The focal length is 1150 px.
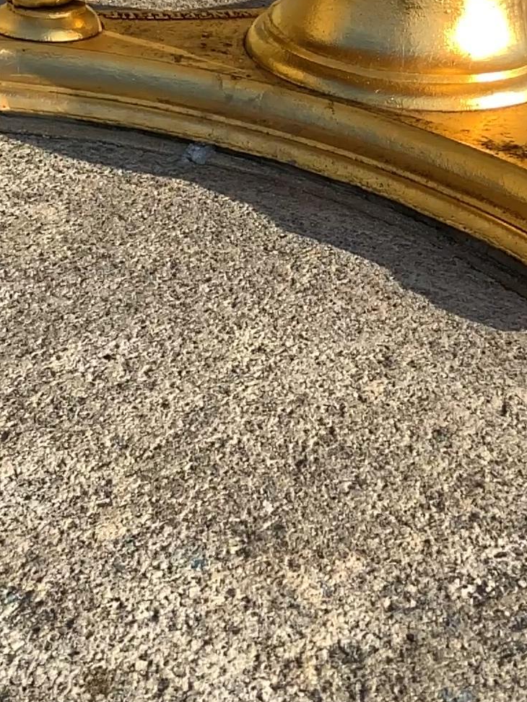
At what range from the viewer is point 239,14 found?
4.25ft

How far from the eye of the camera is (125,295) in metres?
0.85

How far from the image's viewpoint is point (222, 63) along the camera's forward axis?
3.50 feet

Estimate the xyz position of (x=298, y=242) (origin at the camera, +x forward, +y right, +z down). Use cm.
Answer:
(93, 3, -9)

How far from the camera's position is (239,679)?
57 centimetres

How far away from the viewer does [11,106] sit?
109 centimetres

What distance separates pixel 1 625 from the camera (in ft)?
1.93

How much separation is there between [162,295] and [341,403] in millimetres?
176

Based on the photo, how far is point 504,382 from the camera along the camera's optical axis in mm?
785

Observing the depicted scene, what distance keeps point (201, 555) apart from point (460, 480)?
17 cm

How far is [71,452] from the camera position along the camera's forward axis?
700 mm

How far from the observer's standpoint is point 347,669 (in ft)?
1.90

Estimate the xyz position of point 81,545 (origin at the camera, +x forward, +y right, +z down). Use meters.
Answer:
(0.64, -0.10, 0.10)

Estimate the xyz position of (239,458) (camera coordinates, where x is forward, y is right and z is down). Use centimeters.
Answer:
(70, -1, 6)
